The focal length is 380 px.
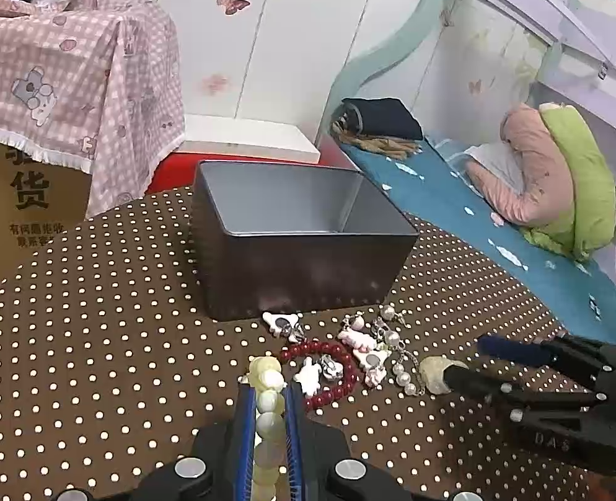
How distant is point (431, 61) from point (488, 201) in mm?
709

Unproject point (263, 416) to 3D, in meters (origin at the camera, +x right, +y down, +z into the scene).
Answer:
(-0.014, 0.053, 0.115)

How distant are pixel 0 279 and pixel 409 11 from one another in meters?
1.837

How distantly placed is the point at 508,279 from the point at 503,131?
1.463 m

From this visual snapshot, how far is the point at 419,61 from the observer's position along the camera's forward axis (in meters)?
1.591

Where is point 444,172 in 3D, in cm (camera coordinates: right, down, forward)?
(61.0, -36.0, 162.1)

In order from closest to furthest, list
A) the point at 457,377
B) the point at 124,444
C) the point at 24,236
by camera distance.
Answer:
1. the point at 124,444
2. the point at 457,377
3. the point at 24,236

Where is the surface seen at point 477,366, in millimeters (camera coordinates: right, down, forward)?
(139, 89, 278)

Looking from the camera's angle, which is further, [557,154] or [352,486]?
[557,154]

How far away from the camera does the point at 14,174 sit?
68.6cm

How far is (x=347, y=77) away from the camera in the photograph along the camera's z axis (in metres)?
1.546

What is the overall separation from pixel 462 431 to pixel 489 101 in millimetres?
2051

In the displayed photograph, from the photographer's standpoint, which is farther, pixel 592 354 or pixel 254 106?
pixel 254 106

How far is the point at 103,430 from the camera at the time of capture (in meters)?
0.158

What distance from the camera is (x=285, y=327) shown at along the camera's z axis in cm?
24.6

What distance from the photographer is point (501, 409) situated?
185mm

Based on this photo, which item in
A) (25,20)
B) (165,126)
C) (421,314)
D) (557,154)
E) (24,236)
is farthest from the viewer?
(557,154)

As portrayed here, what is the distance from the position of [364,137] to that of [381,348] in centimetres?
133.4

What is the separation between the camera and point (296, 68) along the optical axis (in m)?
1.488

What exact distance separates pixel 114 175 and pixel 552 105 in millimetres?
1687

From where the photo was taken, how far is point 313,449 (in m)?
0.083

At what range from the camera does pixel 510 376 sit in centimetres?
27.9

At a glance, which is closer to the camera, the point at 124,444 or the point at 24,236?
the point at 124,444
